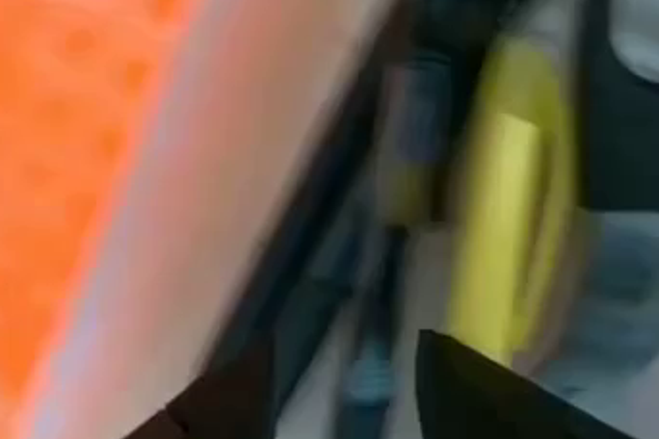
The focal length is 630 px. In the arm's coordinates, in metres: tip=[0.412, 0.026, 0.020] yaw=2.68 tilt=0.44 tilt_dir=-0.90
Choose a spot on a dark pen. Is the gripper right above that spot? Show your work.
Dark pen: pixel (353, 418)
Spot straight below the gripper: (360, 338)
Error right in the image ≈ -0.001 m
Error up in the image ≈ -0.016 m
Image right, in the arm's axes = (cos(yaw), sin(yaw)) = (cos(2.68), sin(2.68)) = (-0.895, 0.445)
Image up, in the arm's axes = (-sin(yaw), cos(yaw)) = (-0.445, -0.895)
Move = error right × image right + error up × image up = -0.001 × (-0.895, 0.445) + (-0.016) × (-0.445, -0.895) = (0.008, 0.014) m
Goal = tip + move = (0.412, 0.026) + (0.008, 0.014) = (0.420, 0.040) m
Length of the move = √(0.008² + 0.014²) = 0.016 m
Lined up (within 0.02 m)? 0.016 < 0.02, so yes
